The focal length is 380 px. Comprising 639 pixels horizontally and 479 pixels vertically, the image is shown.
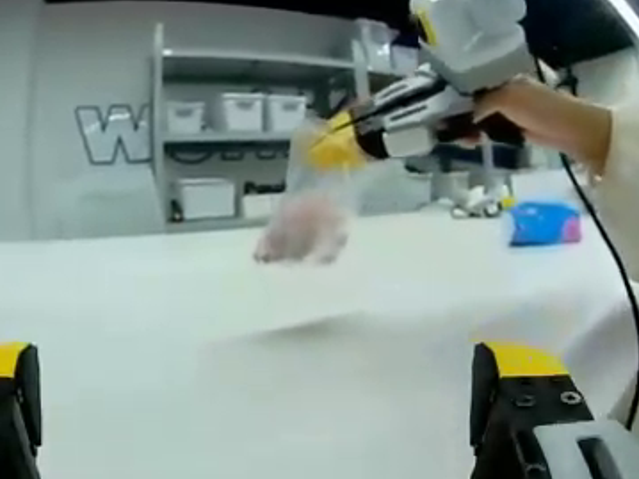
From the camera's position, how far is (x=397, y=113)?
0.25 meters

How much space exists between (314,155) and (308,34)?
3451 mm

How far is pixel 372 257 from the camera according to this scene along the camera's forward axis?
0.59 metres

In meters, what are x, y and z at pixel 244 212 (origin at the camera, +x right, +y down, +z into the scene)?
(-0.528, -0.187, 2.654)

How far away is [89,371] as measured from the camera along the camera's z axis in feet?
0.65

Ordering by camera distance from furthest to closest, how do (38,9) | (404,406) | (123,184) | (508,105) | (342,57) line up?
(342,57)
(38,9)
(123,184)
(508,105)
(404,406)

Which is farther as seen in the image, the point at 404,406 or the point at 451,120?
the point at 451,120

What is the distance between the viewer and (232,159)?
285.7 cm

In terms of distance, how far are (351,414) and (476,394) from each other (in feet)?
0.29

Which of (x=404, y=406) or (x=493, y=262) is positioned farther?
(x=493, y=262)

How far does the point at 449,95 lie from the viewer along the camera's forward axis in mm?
238

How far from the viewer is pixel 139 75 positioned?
2457 millimetres

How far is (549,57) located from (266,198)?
4265mm

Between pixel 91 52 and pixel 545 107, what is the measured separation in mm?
3034

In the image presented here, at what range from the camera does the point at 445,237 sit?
0.72 m

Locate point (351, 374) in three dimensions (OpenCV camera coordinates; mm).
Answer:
(21, 80, 214)

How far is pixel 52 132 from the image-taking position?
84.12 inches
